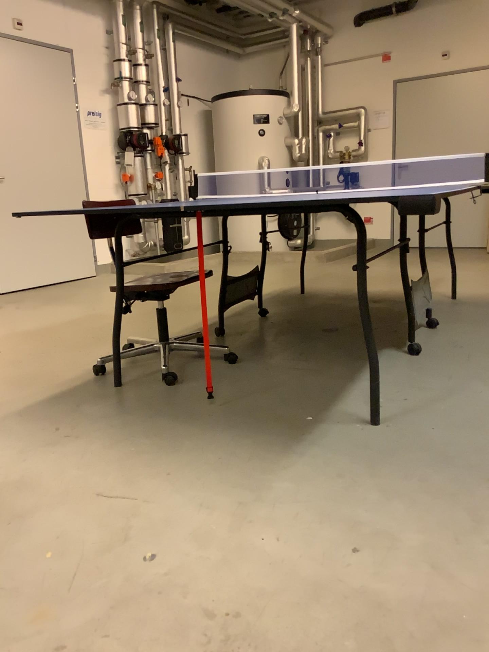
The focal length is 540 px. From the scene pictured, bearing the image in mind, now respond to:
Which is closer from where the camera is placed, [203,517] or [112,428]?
[203,517]

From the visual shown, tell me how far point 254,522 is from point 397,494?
15.0 inches

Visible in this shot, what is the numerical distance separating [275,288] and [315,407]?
7.74ft

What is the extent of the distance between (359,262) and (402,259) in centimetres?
82

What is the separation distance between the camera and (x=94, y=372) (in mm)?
2455

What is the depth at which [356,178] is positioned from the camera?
2584mm

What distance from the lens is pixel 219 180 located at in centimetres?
319

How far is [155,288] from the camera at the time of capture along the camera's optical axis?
2.43 meters

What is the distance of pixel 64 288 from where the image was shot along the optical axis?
4.97 metres

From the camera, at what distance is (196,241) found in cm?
250

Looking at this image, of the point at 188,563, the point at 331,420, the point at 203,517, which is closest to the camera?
the point at 188,563

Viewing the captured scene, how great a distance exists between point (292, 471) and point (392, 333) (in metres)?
1.56

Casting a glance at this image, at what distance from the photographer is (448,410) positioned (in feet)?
6.18

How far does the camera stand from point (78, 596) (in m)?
1.08

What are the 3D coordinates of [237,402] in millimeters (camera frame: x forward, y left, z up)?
(2068, 25, -320)

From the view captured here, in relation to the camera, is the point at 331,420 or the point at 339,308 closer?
the point at 331,420

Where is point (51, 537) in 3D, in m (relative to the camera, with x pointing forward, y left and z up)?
(1.27, 0.45, -0.52)

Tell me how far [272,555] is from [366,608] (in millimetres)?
236

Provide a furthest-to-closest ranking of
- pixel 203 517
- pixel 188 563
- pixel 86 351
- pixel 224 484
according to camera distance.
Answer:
pixel 86 351
pixel 224 484
pixel 203 517
pixel 188 563

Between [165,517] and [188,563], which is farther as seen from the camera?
[165,517]

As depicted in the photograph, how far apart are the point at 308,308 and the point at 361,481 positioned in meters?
2.21

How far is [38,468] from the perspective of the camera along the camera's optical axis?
63.8 inches

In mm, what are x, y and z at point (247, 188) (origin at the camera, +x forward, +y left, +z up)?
(3041, -20, 734)
